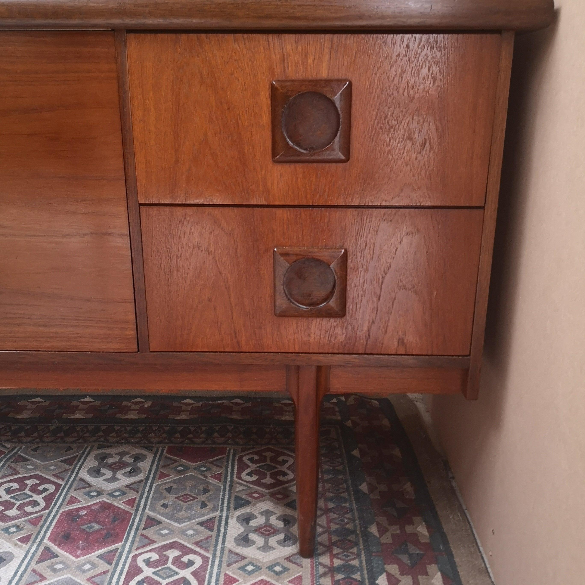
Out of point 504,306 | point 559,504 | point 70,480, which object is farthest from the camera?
point 70,480

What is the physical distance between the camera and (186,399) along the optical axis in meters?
1.10

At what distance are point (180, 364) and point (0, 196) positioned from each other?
27cm

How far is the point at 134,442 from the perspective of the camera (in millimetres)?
955

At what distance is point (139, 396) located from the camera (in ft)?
3.65

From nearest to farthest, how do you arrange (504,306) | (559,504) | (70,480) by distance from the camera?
1. (559,504)
2. (504,306)
3. (70,480)

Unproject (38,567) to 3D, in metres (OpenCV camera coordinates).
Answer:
(-0.32, 0.35, 0.68)

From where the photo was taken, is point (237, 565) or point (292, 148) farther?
point (237, 565)

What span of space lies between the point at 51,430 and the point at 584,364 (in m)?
0.90

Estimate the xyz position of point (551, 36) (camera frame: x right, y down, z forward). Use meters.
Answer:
(0.27, -0.26, 0.55)

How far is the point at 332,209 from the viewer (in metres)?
0.56

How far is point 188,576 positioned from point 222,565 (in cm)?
5

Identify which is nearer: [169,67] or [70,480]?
[169,67]

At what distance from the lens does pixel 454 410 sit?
0.88m

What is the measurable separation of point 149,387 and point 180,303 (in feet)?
0.42

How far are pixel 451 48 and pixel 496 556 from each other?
595 millimetres

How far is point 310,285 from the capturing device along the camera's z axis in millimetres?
587

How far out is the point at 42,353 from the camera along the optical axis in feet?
2.05

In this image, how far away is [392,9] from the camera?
1.62 ft

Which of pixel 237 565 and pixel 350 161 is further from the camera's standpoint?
pixel 237 565

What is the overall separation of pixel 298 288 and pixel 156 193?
7.2 inches

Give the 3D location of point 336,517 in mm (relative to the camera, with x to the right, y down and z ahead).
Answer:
(63, 327, 774)

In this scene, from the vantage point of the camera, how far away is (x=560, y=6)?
1.73ft
